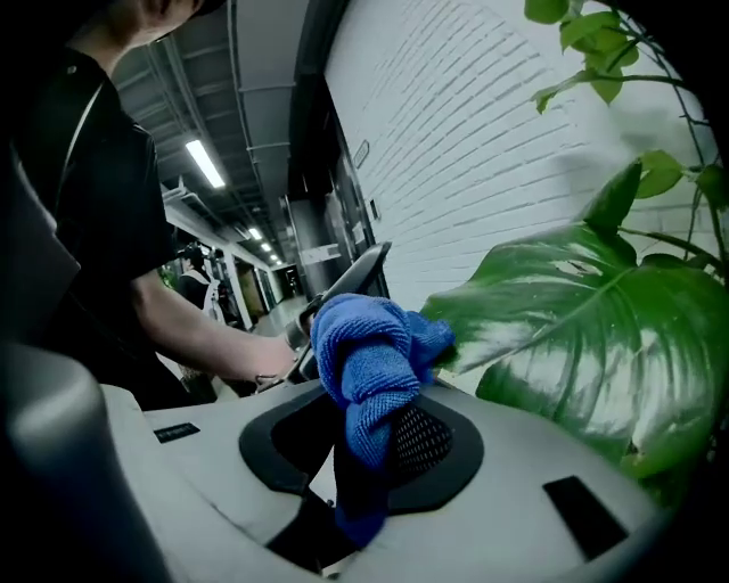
In three-dimensional space, how far apart are the point at (410, 417) and the point at (342, 198)? ~269 centimetres
The point at (250, 227) or the bunched blue cloth seen at (371, 359), which one's closer? the bunched blue cloth seen at (371, 359)
